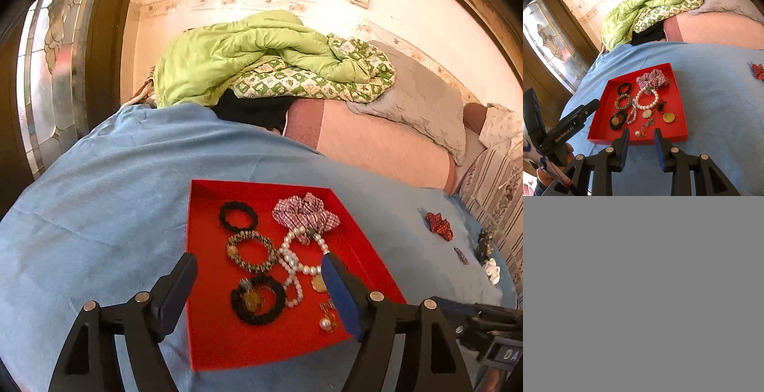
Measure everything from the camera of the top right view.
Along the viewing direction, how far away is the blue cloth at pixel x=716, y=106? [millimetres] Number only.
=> 185
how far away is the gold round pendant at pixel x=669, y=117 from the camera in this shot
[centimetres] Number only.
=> 21.2
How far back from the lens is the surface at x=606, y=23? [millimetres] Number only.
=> 575
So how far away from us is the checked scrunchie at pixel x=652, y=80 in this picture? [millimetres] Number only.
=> 270
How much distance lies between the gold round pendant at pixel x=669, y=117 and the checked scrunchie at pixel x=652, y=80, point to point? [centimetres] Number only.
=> 11.3
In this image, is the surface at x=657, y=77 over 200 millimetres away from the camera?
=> Yep
